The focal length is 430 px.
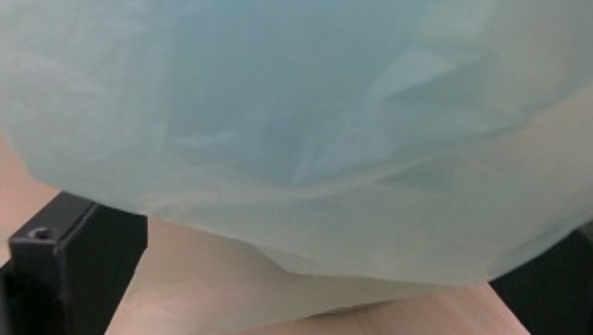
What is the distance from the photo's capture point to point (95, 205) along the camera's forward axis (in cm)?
7.4

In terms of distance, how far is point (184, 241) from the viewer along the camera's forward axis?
0.577 ft

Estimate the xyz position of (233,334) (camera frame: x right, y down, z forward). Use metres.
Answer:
(-0.023, 0.060, 0.157)

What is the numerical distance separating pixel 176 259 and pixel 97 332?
0.10m

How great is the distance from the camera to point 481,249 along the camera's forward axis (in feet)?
0.31

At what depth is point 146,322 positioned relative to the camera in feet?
0.52

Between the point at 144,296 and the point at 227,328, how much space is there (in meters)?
0.04

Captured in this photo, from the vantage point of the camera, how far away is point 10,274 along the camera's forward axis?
0.207 ft

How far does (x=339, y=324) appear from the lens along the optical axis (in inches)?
6.29

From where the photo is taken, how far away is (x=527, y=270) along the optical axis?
0.275 feet

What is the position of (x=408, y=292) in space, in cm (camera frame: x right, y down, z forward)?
(4.1, 4.6, 16.5)

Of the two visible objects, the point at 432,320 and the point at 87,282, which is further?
the point at 432,320

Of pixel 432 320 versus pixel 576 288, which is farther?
pixel 432 320

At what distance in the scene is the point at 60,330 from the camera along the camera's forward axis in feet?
0.21

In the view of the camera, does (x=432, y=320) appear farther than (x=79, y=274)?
Yes

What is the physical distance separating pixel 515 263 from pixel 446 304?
0.259 ft
